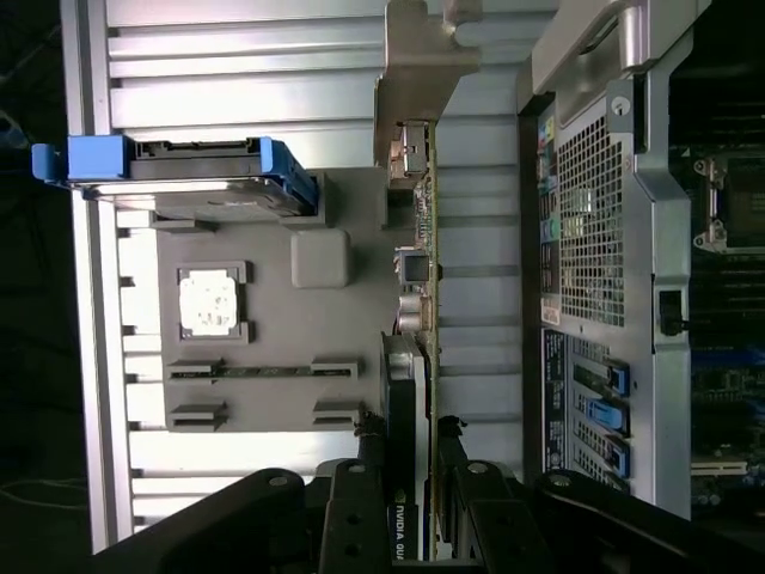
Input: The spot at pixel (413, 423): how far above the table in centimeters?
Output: 24.4 cm
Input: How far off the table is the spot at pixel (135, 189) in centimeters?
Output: 15.2 cm
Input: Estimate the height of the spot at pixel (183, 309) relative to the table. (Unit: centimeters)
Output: 2.3 cm
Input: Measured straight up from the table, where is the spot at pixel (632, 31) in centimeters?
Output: 15.9 cm
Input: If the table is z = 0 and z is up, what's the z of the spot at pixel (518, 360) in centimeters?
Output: 0.0 cm
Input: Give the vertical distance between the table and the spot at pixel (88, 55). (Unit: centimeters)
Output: 0.0 cm
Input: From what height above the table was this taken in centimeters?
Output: 37.7 cm
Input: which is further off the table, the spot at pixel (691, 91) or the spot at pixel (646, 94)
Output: the spot at pixel (646, 94)
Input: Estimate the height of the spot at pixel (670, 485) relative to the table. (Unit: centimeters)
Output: 16.7 cm
